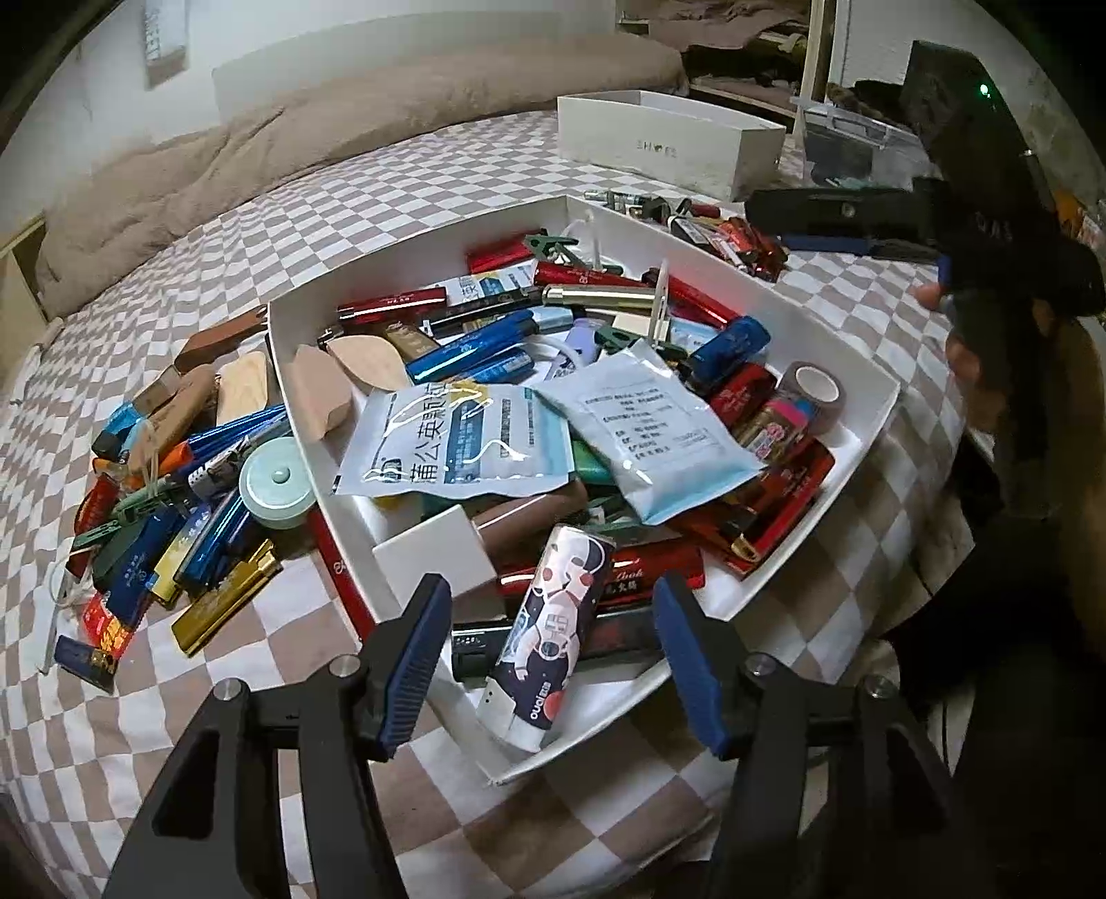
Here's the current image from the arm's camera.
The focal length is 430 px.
**Question:** Hey, how would you shift the white tray at (601, 694) so it ends up where the astronaut-print lighter at (524, 691) is? Use the camera's left/right, up/down and forward/back. A rough figure will do.
**Answer:** 0.03 m to the left; 0.01 m up; 0.02 m back.

**Question:** Is the width of the astronaut-print lighter greater than 0.05 m?
**Answer:** No.

